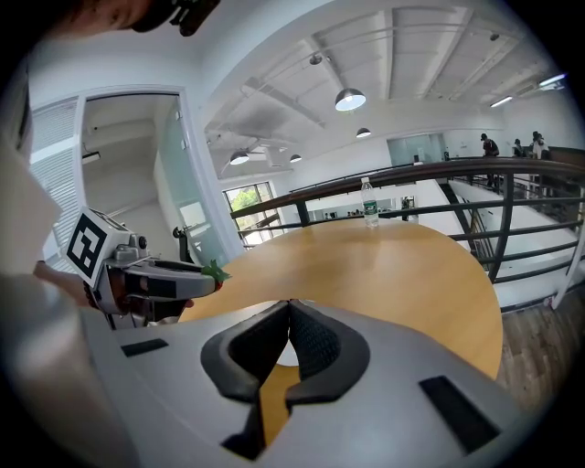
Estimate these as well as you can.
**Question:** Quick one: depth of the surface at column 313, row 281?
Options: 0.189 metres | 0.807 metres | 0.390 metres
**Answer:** 0.390 metres

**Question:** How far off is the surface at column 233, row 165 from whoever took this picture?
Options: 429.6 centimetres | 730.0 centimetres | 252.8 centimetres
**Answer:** 429.6 centimetres

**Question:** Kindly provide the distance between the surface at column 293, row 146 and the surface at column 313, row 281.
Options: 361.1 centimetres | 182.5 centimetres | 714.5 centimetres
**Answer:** 714.5 centimetres

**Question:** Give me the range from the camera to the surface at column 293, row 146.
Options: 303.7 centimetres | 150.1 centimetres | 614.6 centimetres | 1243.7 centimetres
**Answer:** 614.6 centimetres

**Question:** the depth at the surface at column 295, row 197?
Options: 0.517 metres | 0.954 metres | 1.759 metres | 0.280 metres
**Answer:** 0.954 metres

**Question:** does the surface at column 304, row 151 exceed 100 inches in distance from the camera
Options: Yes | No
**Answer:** Yes

